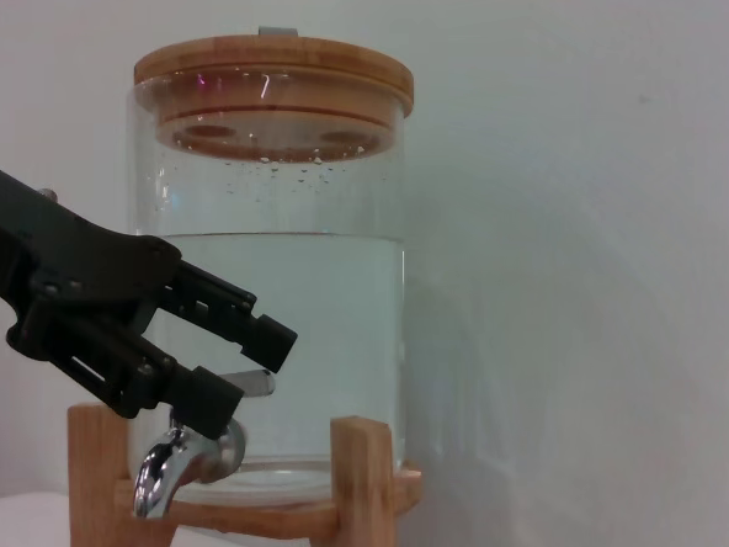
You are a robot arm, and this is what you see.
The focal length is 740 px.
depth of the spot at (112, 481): 16 inches
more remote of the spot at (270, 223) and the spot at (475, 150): the spot at (475, 150)
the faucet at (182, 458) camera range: 13 inches
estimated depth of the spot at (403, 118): 16 inches
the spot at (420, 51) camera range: 20 inches
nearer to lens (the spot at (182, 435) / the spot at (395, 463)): the spot at (182, 435)
